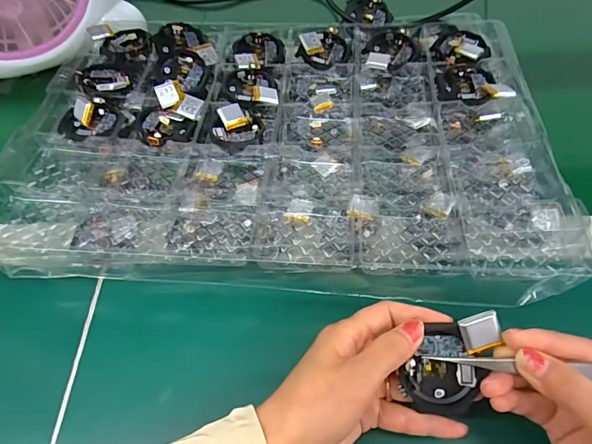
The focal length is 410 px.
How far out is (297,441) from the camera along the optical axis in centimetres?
21.2

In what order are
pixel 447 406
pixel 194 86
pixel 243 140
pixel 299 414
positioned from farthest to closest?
pixel 194 86 > pixel 243 140 > pixel 447 406 > pixel 299 414

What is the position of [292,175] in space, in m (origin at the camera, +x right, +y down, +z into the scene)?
(-0.003, -0.038, 0.341)

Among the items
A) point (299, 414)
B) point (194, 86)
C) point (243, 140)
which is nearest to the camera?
point (299, 414)

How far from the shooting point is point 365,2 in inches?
18.04

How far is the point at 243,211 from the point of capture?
31.8cm

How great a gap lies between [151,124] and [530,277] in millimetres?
323

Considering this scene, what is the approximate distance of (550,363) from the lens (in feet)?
0.696

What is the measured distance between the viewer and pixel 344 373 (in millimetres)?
221

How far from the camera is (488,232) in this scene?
0.938ft

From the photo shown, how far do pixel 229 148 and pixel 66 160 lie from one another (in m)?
0.142

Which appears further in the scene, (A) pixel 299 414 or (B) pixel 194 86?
(B) pixel 194 86

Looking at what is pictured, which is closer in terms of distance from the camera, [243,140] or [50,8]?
[243,140]

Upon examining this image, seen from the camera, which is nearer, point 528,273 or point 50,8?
point 528,273

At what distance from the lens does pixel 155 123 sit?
371 millimetres

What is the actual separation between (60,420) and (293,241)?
0.643 ft

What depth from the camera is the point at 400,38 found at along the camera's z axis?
426 mm

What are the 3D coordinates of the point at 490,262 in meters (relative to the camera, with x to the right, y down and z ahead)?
(0.127, 0.027, 0.269)

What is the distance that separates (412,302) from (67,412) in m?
0.240

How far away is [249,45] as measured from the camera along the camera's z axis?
44.1 centimetres

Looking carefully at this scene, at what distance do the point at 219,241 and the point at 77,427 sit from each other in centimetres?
15.2

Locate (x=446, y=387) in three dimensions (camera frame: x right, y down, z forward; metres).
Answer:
(0.089, 0.099, 0.246)

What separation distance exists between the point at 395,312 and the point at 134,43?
381 millimetres
